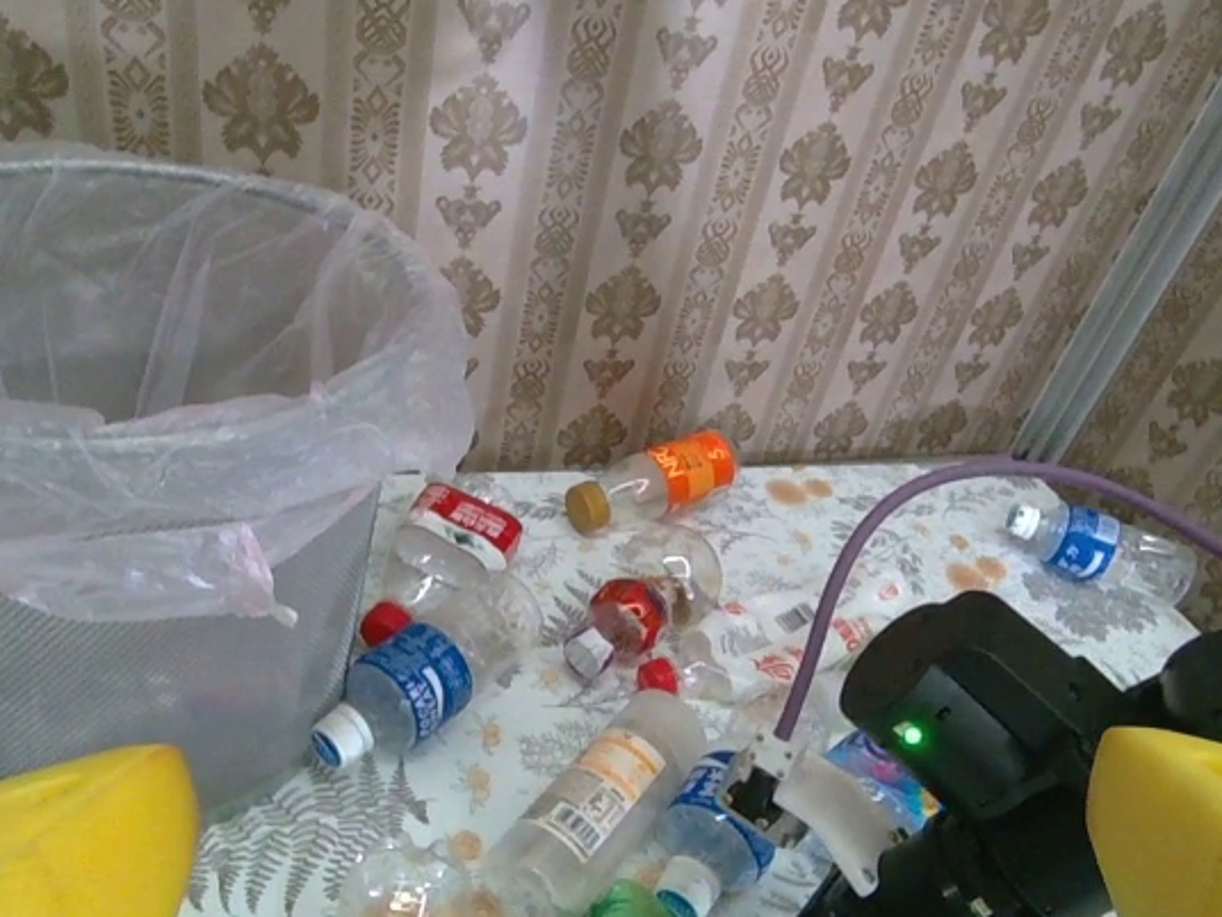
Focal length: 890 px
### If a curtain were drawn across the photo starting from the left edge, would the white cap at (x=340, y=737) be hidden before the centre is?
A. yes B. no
A. yes

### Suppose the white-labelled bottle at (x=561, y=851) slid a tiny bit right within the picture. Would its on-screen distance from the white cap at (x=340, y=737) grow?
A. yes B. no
A. yes

